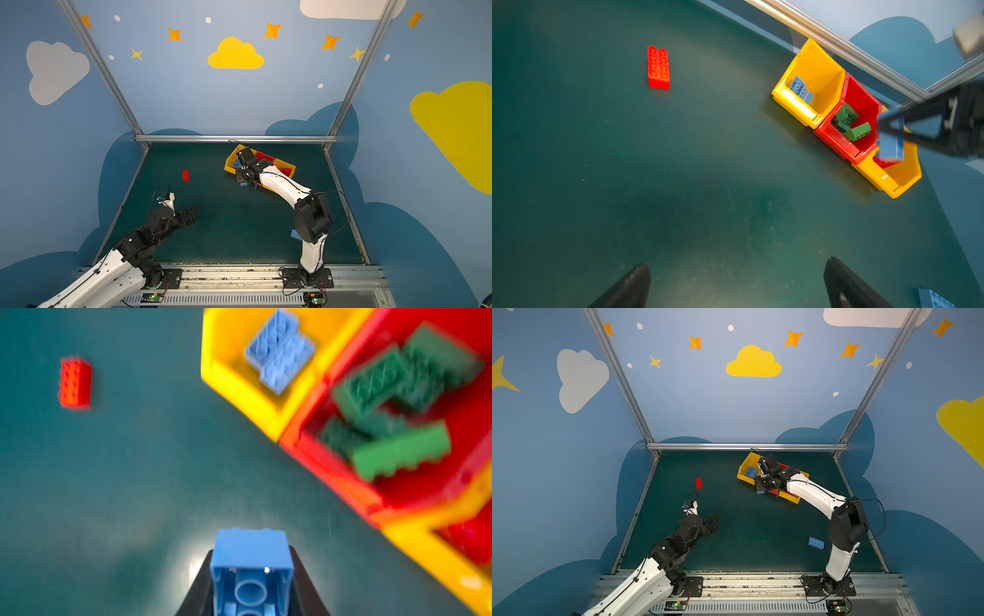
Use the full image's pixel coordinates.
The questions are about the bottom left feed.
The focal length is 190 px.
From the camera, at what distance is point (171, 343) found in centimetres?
26.2

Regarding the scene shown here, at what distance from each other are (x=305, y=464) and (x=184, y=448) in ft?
0.515

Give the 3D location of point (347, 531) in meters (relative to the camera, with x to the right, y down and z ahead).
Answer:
(0.112, 0.072, 0.211)

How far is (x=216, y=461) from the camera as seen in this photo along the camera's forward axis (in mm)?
241

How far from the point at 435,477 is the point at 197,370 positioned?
271 millimetres

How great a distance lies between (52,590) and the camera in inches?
10.79

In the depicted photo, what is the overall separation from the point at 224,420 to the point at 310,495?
5.40 inches

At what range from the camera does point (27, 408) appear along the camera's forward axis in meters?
0.304

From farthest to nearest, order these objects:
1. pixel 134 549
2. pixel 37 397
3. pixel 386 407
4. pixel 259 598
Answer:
1. pixel 37 397
2. pixel 134 549
3. pixel 386 407
4. pixel 259 598

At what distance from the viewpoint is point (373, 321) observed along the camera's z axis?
142 mm

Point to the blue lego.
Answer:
[251, 552]

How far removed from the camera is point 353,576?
0.208 m

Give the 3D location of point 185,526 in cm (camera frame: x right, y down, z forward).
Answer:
(-7.9, 7.8, 24.4)

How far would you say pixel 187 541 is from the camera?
24.2 cm

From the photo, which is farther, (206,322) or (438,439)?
(206,322)

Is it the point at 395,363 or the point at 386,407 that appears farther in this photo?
the point at 386,407

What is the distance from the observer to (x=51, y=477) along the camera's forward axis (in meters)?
0.286

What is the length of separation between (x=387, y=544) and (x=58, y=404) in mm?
496
